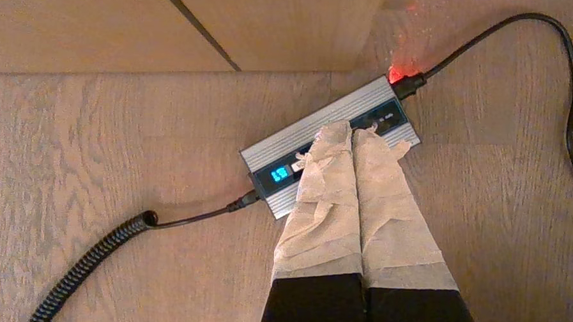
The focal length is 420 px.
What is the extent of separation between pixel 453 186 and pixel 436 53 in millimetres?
191

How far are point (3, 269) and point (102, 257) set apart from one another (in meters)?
0.159

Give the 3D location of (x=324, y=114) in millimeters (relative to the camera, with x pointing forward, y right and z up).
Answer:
(542, 49, 61)

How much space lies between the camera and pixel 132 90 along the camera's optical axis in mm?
607

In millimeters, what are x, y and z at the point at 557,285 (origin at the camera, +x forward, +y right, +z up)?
(576, 390, -179)

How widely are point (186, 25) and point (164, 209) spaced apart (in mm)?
313

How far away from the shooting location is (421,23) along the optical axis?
1.905 ft

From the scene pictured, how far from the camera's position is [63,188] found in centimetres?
61.6

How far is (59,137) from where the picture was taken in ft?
2.016

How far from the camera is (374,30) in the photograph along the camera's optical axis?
0.586m

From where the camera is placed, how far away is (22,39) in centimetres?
42.4

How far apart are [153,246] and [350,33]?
1.354ft

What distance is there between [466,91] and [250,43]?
1.083 feet

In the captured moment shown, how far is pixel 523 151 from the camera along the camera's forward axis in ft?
1.889

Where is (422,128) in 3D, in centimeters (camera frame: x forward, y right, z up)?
(58.4, 19.4, 4.7)

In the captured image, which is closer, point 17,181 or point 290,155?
point 290,155

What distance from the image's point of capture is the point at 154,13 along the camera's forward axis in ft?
1.127

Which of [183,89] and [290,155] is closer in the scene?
[290,155]

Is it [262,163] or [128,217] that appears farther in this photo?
[128,217]

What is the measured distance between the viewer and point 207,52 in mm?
469

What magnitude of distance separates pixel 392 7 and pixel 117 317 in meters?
0.595
